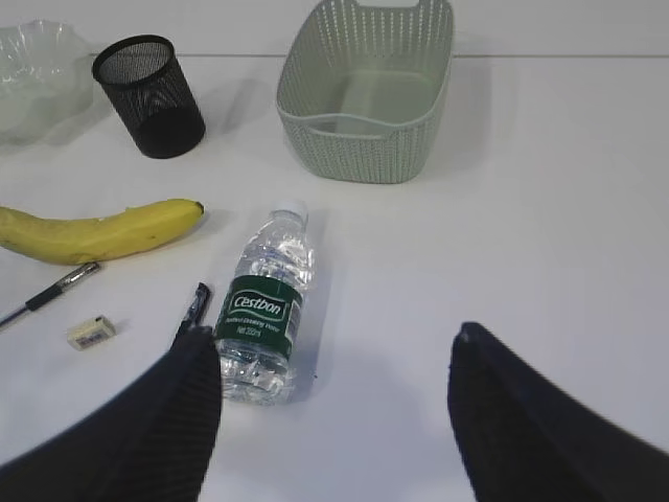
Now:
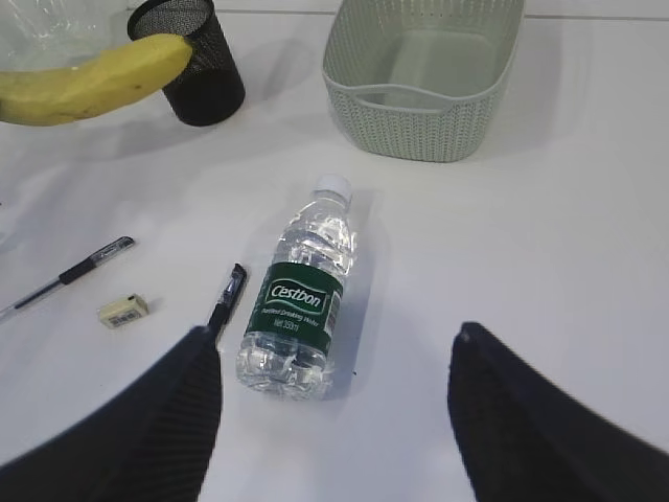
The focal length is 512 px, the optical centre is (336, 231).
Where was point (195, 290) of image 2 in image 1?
[161, 310]
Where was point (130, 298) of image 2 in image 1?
[97, 319]
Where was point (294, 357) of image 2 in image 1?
[257, 361]
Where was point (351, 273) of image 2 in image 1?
[310, 286]
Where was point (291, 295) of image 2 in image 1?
[252, 304]
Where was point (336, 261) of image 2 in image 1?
[295, 274]
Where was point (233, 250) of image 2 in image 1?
[196, 271]
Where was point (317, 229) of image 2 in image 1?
[276, 245]
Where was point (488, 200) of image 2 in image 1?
[431, 215]
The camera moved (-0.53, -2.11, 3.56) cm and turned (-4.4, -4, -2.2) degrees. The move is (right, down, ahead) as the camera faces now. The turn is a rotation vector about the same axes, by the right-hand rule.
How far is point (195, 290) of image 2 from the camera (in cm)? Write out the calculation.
Same point in image 1: (161, 310)
Lens distortion: small
With the camera's turn undone = (161, 310) rotated by (4.4, 4, 2.2) degrees = (199, 263)
Parallax in y = 263 - 290 = -27 px
Pixels from centre = 263 - 231 = 32 px
Depth = (focal length * move down - pixels from centre * move ahead) / parallax = (512 * (-2.11) - 32 * 3.56) / (-27) = (-1080.32 - 113.92) / (-27) = -1194.24 / (-27) = 44.2 cm
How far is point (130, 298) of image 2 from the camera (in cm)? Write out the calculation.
Same point in image 1: (97, 319)
Lens distortion: small
With the camera's turn undone = (97, 319) rotated by (4.4, 4, 2.2) degrees = (139, 269)
Parallax in y = 269 - 298 = -29 px
Pixels from centre = 269 - 231 = 38 px
Depth = (focal length * move down - pixels from centre * move ahead) / parallax = (512 * (-2.11) - 38 * 3.56) / (-29) = (-1080.32 - 135.28) / (-29) = -1215.6 / (-29) = 41.9 cm
